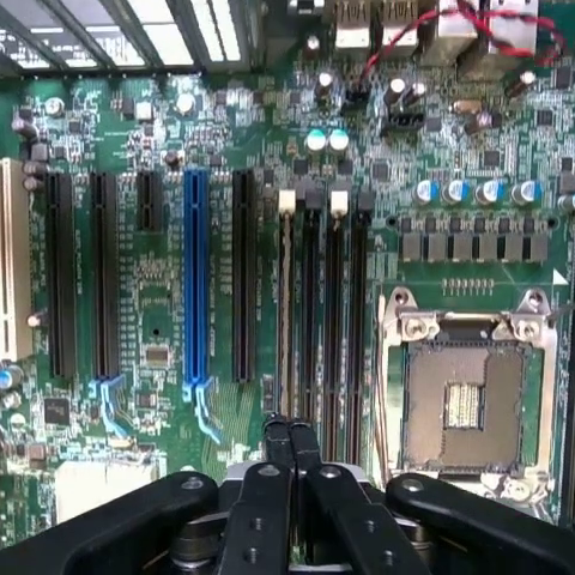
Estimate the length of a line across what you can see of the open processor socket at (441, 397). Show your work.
Physical span ~ 7.4 cm
Opposite edges: (381, 395), (552, 402)
Span in the image = sqrt((552 - 381)**2 + (402 - 395)**2) = 171 px
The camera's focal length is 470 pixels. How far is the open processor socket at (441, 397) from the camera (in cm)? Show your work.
Distance = focal length * physical span / span in the image = 470 * 7.4 / 171 = 20.3 cm
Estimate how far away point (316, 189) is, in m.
0.202
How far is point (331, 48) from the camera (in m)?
0.196
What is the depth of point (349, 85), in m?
0.197
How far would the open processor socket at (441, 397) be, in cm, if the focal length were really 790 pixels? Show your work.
Distance = focal length * physical span / span in the image = 790 * 7.4 / 171 = 34.2 cm
